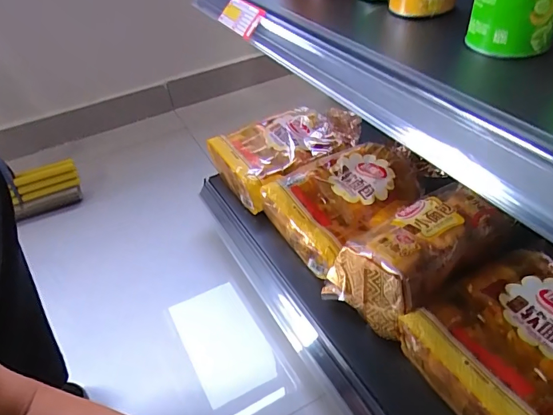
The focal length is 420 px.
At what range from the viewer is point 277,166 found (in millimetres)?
695

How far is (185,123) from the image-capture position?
112.9 centimetres

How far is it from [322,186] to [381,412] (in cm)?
31.3

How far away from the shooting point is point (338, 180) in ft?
2.080

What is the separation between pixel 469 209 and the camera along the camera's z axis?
546 millimetres

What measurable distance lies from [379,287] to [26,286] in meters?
0.391

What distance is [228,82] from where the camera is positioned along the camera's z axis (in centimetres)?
108.8

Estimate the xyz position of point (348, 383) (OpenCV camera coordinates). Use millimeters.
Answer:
(88, 214, 512)

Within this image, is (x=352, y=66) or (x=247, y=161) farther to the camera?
(x=247, y=161)

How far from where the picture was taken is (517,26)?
1.081 ft

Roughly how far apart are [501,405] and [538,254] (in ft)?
0.682

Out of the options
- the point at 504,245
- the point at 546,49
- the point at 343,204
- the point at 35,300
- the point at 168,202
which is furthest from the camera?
the point at 168,202

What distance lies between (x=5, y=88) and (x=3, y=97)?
2.2 cm

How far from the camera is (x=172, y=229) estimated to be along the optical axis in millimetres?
820

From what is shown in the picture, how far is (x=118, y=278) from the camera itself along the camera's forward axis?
84.9cm

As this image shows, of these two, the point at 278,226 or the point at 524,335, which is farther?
the point at 278,226

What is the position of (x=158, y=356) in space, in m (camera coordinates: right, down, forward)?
(-0.239, 0.300, 0.850)

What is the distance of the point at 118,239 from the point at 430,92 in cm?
72.3

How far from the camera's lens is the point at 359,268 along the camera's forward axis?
0.521 metres

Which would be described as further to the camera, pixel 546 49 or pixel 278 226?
pixel 278 226

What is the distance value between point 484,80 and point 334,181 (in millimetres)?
284

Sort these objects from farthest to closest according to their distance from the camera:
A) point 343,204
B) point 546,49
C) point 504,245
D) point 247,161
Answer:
point 247,161
point 343,204
point 504,245
point 546,49

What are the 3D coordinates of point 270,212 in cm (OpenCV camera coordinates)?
(-1.0, 0.7, 64.9)
